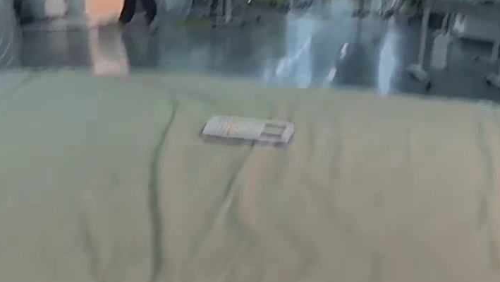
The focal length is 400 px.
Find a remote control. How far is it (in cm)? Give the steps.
Position in the image: (248, 128)
Endpoints: (204, 126), (292, 134)
Apparent size = √((292 - 204)² + (134 - 126)²) = 88 px
Actual size ≈ 16.4 cm
Distance = focal length · actual size / apparent size = 400 · 16.4 / 88 = 74.5 cm
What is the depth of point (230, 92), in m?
0.953
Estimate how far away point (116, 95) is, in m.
0.930
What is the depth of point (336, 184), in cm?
57.4
